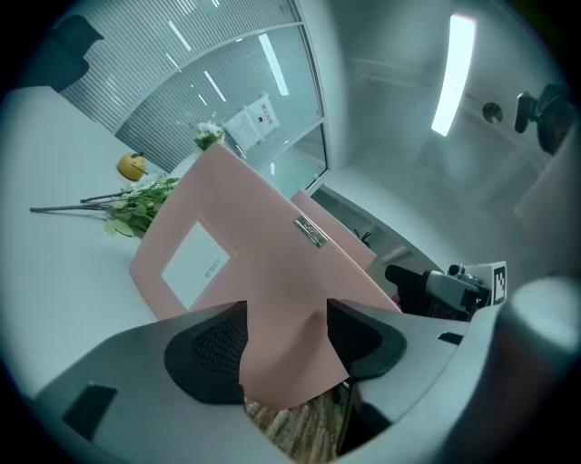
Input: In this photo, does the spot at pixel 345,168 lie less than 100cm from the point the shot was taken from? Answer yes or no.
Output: No.
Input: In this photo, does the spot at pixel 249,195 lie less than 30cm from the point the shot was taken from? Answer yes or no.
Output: Yes.
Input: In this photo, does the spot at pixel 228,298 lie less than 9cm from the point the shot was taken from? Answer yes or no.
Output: No.
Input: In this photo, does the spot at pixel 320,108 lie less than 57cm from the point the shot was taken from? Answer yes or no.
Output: No.
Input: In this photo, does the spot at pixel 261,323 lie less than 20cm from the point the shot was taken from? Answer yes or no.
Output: Yes.
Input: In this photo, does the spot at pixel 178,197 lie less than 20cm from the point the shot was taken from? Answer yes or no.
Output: Yes.
